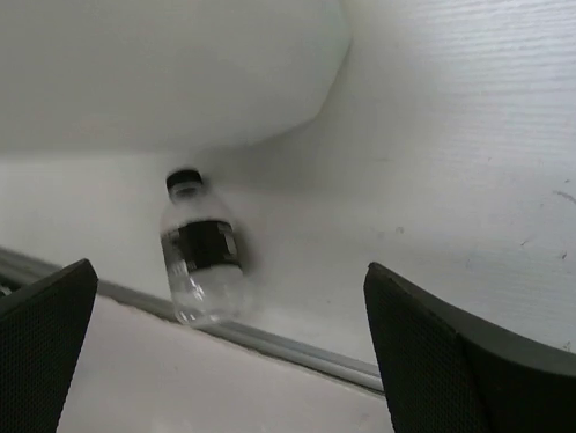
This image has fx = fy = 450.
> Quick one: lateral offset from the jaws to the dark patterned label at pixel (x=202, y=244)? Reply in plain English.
Measured left/right from the fingertips, the dark patterned label at pixel (x=202, y=244) sits 3.0 centimeters to the left.
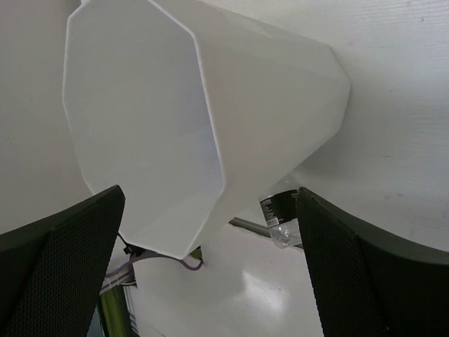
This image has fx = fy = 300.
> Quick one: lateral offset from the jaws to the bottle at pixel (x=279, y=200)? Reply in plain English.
Measured left/right from the fingertips, the bottle at pixel (x=279, y=200) sits 8.9 centimeters to the right.
